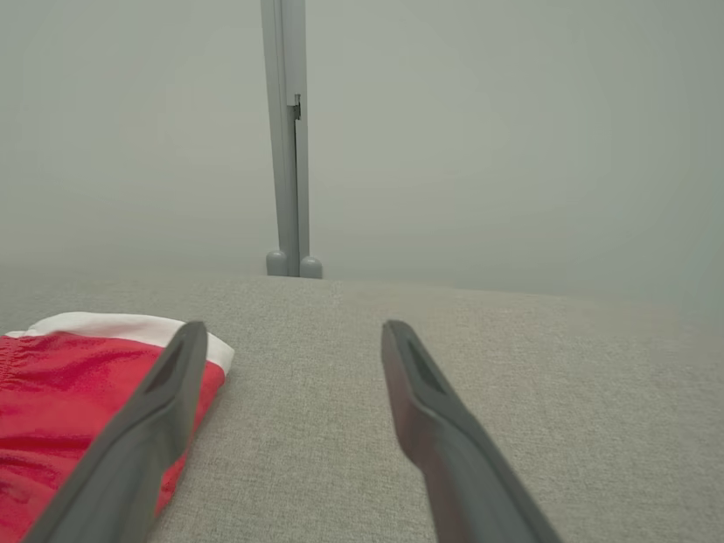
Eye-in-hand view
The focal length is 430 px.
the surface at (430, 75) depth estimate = 61.3 centimeters
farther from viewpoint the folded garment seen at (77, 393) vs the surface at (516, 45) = The surface at (516, 45)
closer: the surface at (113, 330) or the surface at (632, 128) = The surface at (113, 330)
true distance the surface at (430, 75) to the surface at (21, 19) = 63.1 centimeters
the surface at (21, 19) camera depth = 60.1 centimeters
